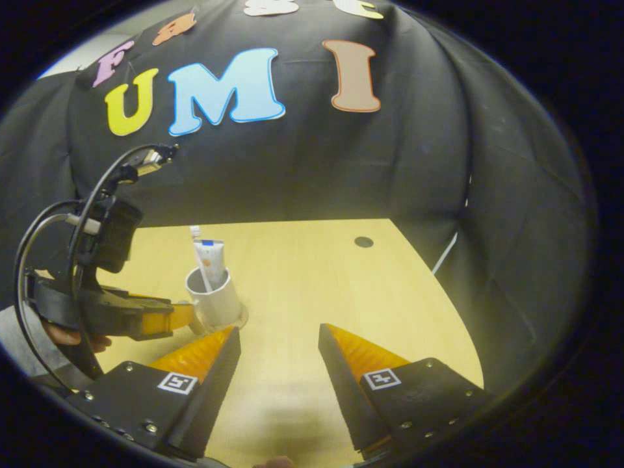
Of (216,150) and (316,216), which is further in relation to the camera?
(316,216)

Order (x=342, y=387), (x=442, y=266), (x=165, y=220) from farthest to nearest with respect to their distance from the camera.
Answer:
(x=442, y=266)
(x=165, y=220)
(x=342, y=387)

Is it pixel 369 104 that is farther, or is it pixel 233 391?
pixel 369 104

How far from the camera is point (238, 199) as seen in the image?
0.62 meters

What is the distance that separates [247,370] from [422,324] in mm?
321

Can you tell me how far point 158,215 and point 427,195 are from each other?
964 mm

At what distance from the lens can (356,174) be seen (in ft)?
1.97

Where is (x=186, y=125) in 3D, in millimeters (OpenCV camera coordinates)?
(-363, -386, 468)

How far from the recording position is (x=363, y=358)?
9.6cm

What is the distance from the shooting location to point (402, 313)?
35.0 cm

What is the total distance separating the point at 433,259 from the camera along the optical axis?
30.07 inches

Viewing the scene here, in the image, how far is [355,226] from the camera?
64.5 centimetres

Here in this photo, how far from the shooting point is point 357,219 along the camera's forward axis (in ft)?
2.26

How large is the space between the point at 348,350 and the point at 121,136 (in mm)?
937

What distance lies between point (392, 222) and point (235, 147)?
1.882 ft

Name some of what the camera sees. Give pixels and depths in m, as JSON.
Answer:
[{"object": "cup", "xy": [216, 299], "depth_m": 0.275}]

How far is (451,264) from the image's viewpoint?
2.124ft

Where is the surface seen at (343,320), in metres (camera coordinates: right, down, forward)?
(0.062, 0.175, 0.344)
